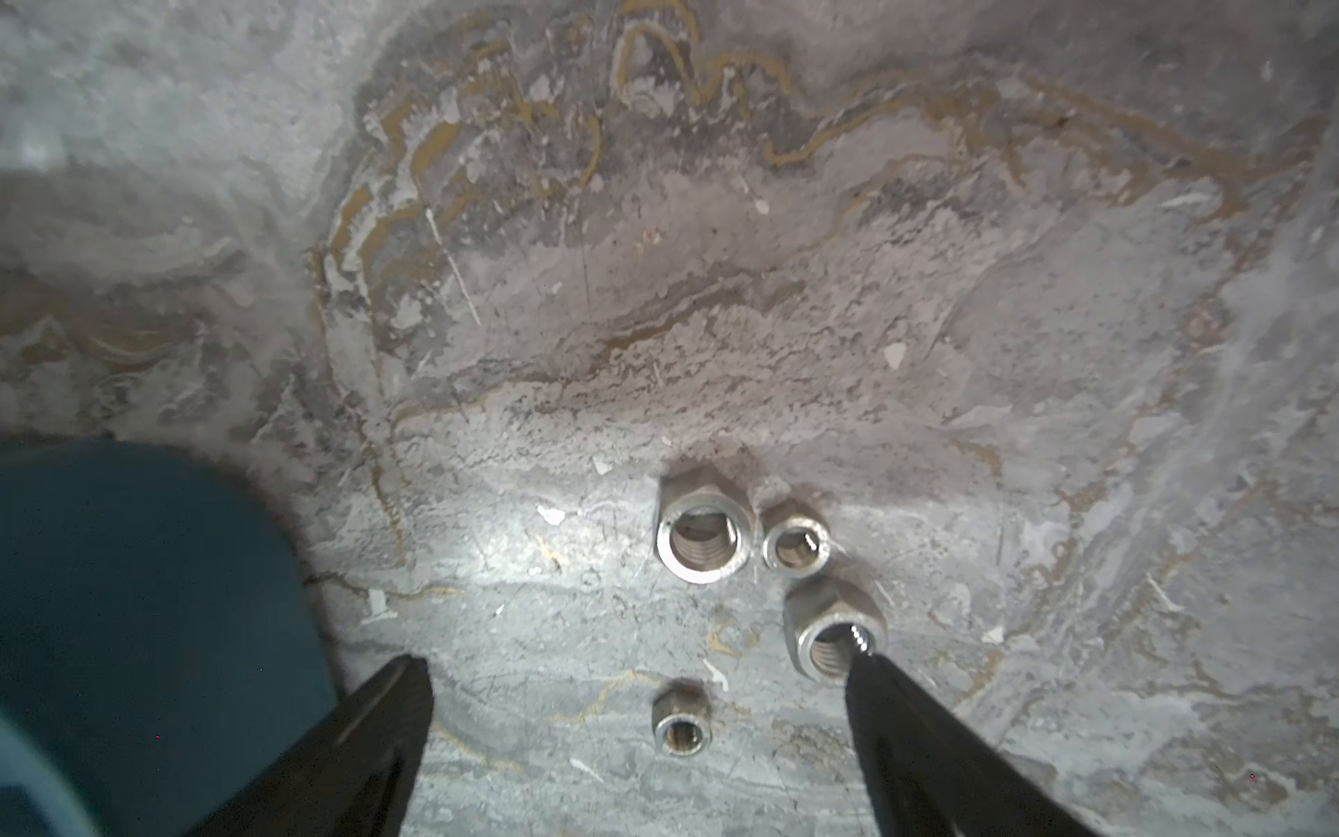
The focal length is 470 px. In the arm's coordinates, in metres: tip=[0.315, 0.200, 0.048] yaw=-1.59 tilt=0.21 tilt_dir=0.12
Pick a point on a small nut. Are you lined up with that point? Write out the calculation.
Small nut: at (681, 710)
Where the gripper would land: (649, 574)
Offset right in the picture ≈ 0.010 m
Offset up in the picture ≈ -0.039 m
Picture right, in the arm's axes = (cos(yaw), sin(yaw)) = (cos(-1.59), sin(-1.59)) = (-0.019, -1.000)
Picture up, in the arm's axes = (-sin(yaw), cos(yaw)) = (1.000, -0.019)
Move = offset right × picture right + offset up × picture up = 0.010 × (-0.019, -1.000) + (-0.039) × (1.000, -0.019) = (-0.039, -0.009) m
Target = tip + move = (0.315, 0.200) + (-0.039, -0.009) = (0.276, 0.191) m
Length of the move = √((-0.039)² + (-0.009)²) = 0.040 m
Lined up (within 0.02 m)? 0.040 ≥ 0.02, so no
